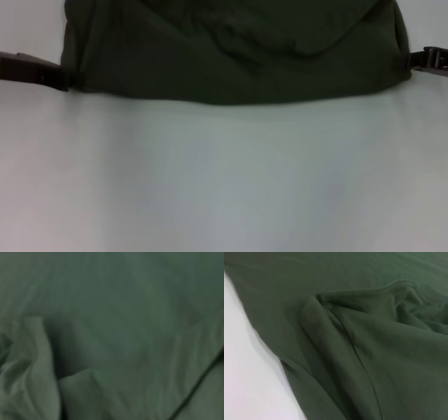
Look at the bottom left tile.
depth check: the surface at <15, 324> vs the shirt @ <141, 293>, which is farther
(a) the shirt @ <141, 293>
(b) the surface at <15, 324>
(b)
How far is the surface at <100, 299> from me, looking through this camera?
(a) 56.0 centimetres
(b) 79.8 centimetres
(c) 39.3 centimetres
(c)
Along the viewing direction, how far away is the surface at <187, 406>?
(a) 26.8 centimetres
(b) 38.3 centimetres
(a)
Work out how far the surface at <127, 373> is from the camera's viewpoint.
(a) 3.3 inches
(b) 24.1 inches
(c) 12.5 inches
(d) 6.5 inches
(c)
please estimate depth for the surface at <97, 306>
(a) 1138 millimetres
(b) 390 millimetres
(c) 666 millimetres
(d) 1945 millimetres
(b)
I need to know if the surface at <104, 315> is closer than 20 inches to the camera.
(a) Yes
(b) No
(a)
